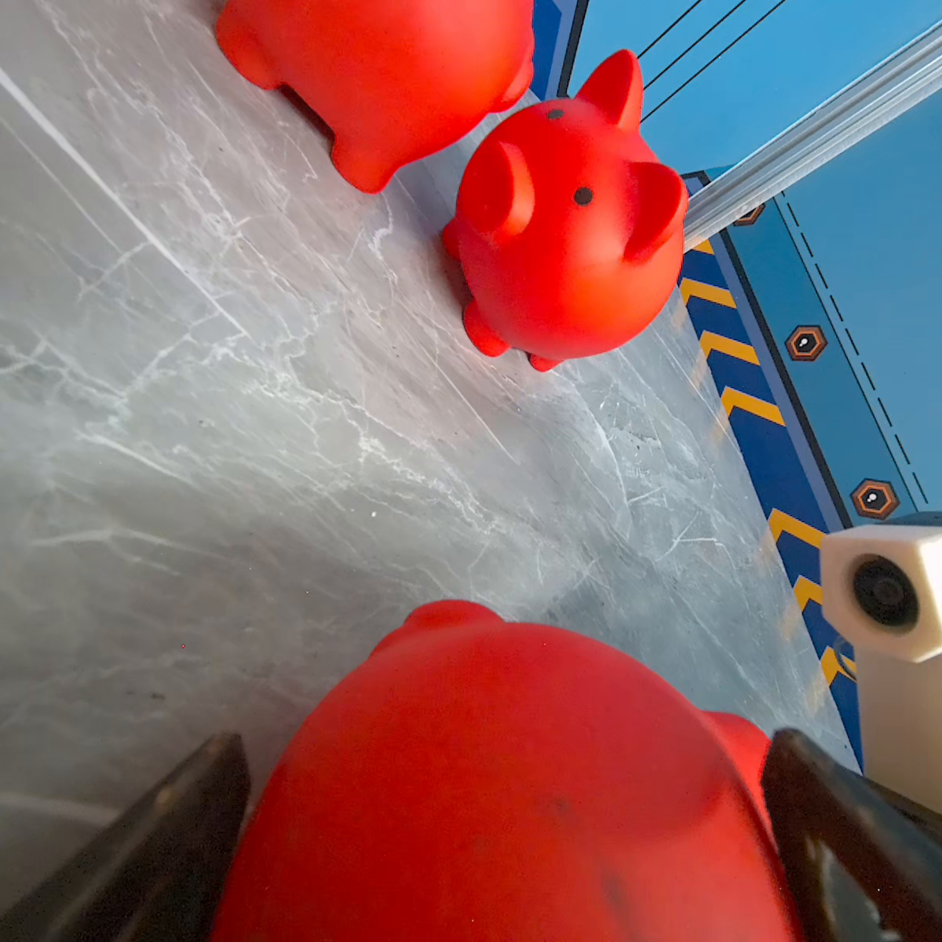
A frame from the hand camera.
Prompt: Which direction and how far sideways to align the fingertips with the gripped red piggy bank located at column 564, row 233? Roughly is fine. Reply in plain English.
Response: Something like 2 centimetres to the right.

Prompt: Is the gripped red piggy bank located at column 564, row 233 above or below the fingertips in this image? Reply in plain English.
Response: In the image, the gripped red piggy bank located at column 564, row 233 is above the fingertips.

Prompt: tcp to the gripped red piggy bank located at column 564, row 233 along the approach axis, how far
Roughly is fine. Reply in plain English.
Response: I'd say 16 centimetres.

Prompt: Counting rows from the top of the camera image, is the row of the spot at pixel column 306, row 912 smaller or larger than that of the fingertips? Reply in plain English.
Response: The row number is larger for the spot at pixel column 306, row 912.

